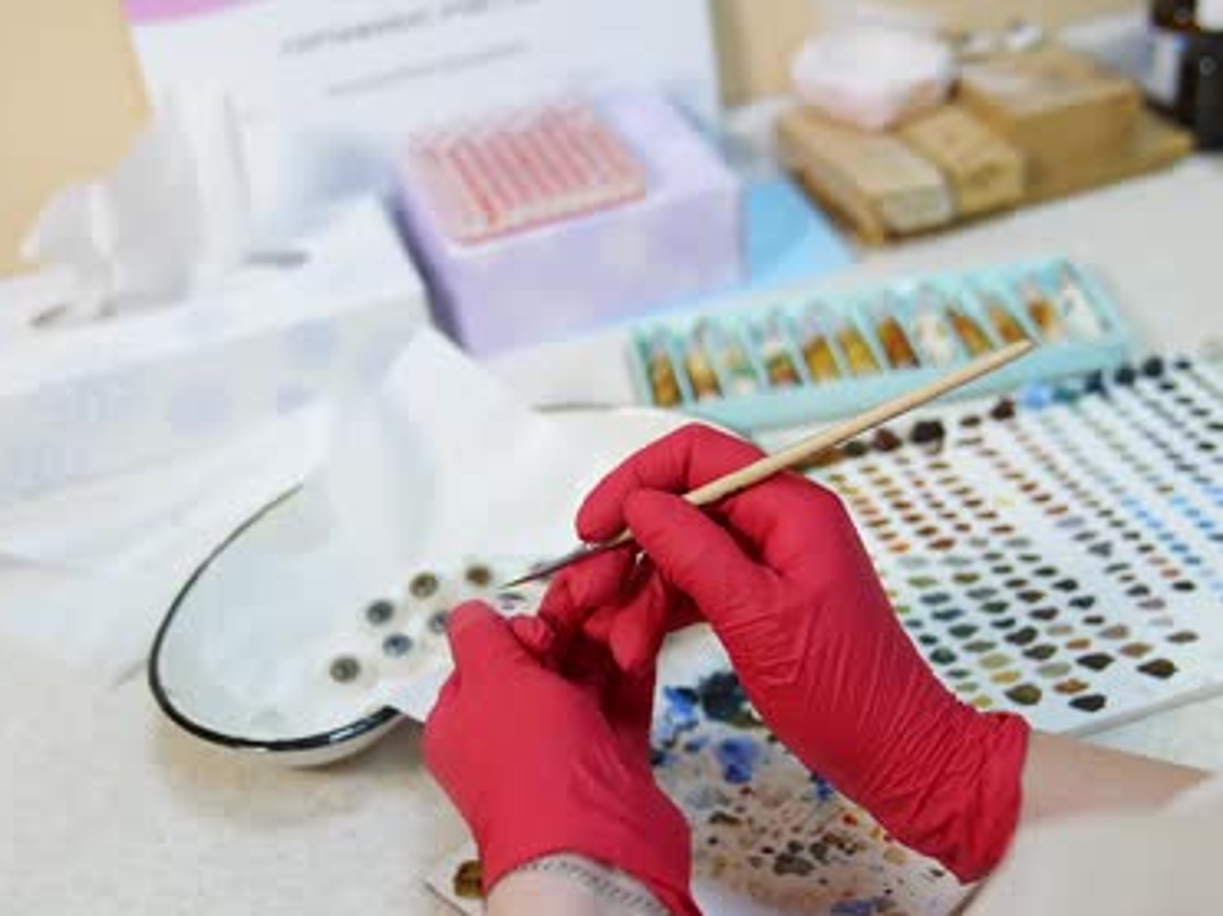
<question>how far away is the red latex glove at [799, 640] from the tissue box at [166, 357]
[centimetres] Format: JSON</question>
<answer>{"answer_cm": 34.8}</answer>
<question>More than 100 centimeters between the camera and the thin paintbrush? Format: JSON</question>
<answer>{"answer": false}</answer>
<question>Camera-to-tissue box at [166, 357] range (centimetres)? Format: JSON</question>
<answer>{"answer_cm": 90.2}</answer>
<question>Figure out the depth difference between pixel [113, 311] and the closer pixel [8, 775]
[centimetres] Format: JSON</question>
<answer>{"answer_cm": 15.5}</answer>
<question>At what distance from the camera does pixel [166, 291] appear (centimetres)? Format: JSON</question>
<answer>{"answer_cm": 94.6}</answer>
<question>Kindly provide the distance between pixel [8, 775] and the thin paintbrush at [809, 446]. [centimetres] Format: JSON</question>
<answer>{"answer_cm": 31.8}</answer>
